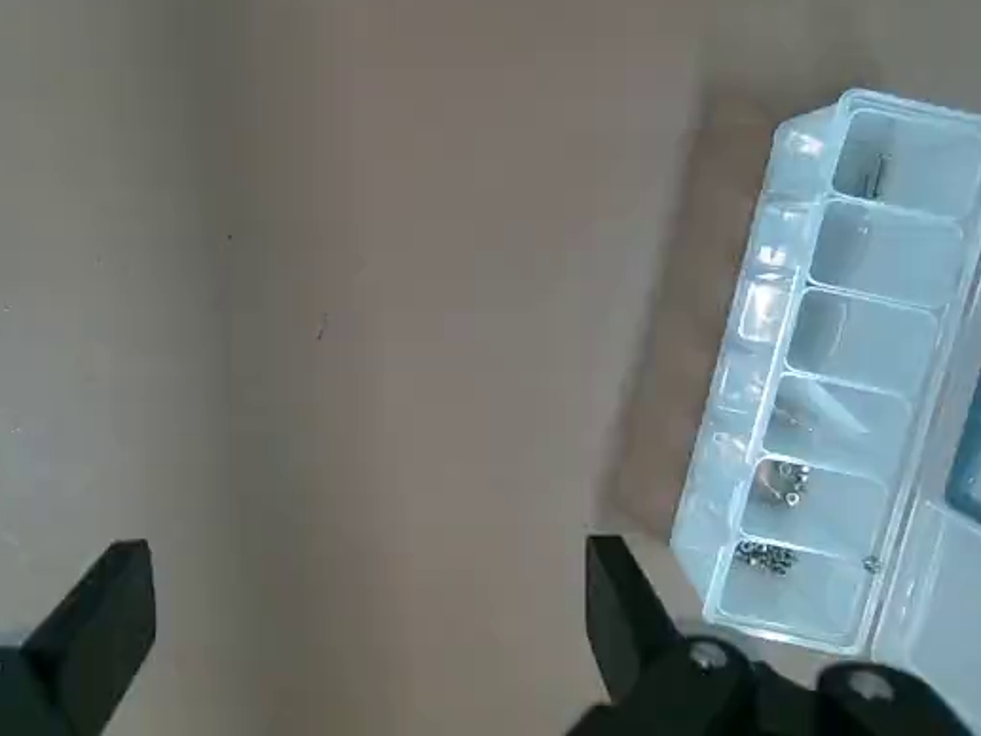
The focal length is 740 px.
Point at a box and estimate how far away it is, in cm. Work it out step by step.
Location: (841, 433)
Edge pixels: (837, 653), (907, 102)
Size in pixels = √((907 - 837)² + (653 - 102)²) = 555 px
Real size ≈ 35.8 cm
Distance from the camera = focal length × real size / size in pixels = 740 × 35.8 / 555 = 47.7 cm
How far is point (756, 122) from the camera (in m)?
0.54
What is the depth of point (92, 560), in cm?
58.6
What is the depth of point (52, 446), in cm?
57.5
